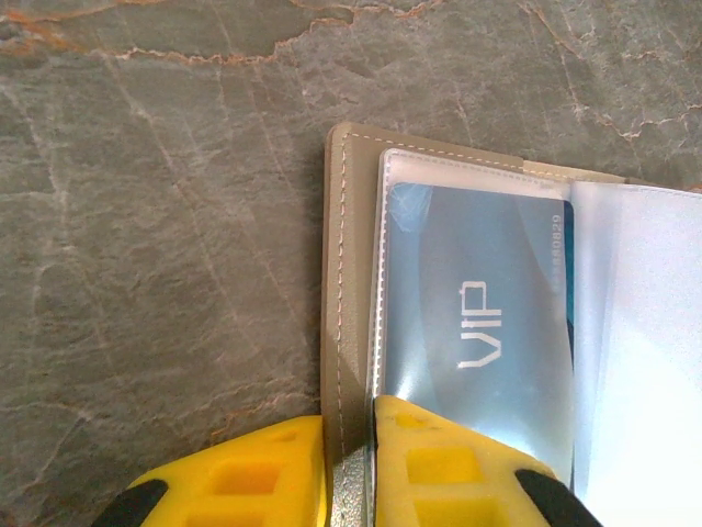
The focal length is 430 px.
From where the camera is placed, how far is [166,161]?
8.7cm

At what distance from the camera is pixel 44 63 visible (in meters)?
0.080

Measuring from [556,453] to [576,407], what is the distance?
1.4 centimetres

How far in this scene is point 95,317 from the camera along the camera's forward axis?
7.8 centimetres

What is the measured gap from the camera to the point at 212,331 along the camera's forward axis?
0.086m

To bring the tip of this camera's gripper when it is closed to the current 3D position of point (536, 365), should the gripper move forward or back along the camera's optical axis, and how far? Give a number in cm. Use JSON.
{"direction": "forward", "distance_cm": 2.0}

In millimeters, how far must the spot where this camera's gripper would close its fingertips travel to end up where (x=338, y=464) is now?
9

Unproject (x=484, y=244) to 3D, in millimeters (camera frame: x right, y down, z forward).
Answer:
(36, -5, 111)

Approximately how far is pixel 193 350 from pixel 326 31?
0.081 m

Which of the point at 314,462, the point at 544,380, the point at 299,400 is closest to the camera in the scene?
the point at 314,462

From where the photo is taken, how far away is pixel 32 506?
0.071 m

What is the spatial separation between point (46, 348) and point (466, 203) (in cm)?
9.5

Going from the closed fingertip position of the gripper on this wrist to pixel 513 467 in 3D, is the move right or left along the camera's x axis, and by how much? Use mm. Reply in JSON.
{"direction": "right", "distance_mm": 24}

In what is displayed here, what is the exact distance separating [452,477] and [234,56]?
9.5cm

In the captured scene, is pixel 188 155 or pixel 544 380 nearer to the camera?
pixel 188 155

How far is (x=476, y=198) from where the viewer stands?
111 millimetres

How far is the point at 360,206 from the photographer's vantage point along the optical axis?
100mm

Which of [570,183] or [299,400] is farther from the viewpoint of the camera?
[570,183]

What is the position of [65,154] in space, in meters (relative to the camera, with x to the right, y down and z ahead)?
(-0.052, -0.020, 0.079)

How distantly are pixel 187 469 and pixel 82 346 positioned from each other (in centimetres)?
3.1

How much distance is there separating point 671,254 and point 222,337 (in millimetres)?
135

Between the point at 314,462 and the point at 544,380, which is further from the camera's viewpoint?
the point at 544,380

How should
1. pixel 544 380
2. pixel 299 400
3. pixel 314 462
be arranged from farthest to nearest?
1. pixel 544 380
2. pixel 299 400
3. pixel 314 462

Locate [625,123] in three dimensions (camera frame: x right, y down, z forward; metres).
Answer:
(0.101, -0.051, 0.153)

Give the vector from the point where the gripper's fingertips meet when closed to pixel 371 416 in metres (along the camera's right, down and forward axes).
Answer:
(0.005, -0.001, 0.003)

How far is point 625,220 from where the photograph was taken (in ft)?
0.416

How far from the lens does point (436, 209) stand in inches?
4.20
